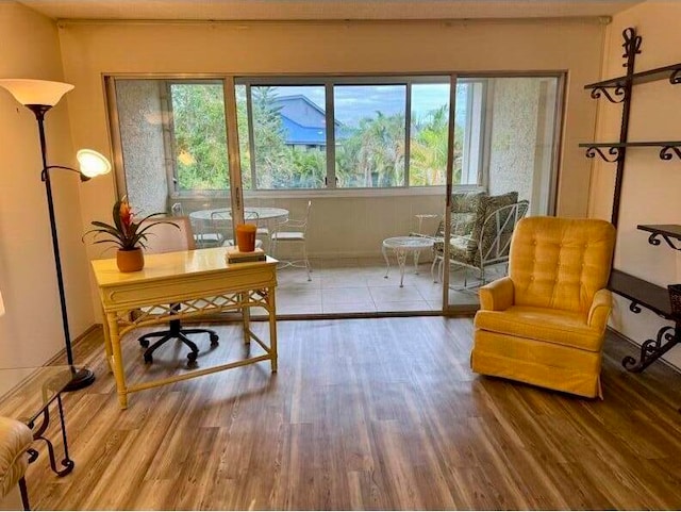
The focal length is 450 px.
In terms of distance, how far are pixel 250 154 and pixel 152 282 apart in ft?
8.91

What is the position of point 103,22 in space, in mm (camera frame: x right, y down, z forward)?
(-1789, -1761, 3391)

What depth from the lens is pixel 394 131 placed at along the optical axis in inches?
229

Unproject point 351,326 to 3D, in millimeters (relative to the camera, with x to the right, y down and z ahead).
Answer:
(96, 605, 3865)

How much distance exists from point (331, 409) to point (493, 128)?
2.78 metres

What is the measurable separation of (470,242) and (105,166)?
3011 millimetres

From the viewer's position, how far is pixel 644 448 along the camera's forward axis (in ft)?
7.18

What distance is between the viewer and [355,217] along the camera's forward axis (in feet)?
19.4

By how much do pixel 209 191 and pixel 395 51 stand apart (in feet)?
6.26

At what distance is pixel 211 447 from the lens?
2240 mm

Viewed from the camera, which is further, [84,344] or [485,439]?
[84,344]

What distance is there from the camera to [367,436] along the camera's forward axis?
7.56ft

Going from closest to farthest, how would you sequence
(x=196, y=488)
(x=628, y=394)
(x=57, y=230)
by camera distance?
(x=196, y=488) < (x=628, y=394) < (x=57, y=230)

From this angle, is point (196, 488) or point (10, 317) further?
point (10, 317)

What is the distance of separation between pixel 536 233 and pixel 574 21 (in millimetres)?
1800

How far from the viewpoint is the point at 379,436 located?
2305 mm

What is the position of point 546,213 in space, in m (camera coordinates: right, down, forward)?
(1.82, -0.38, 3.97)

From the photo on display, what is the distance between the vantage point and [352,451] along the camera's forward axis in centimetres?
219

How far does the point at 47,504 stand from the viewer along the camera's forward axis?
1868 millimetres

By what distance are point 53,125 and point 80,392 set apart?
6.40 feet

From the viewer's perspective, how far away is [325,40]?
353cm

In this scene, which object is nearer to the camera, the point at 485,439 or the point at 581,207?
the point at 485,439

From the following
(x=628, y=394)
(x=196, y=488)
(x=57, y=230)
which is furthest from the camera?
(x=57, y=230)
